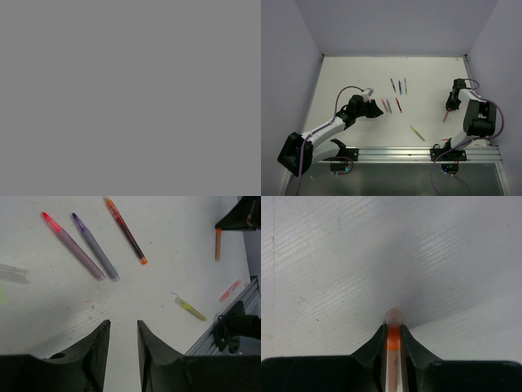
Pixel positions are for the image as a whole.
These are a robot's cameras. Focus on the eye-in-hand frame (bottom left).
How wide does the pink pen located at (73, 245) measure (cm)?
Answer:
1.3 cm
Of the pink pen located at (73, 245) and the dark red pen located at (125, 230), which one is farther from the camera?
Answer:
The dark red pen
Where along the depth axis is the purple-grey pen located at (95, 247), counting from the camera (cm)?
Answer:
21.6 cm
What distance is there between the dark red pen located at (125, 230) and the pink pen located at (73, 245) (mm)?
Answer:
89 mm
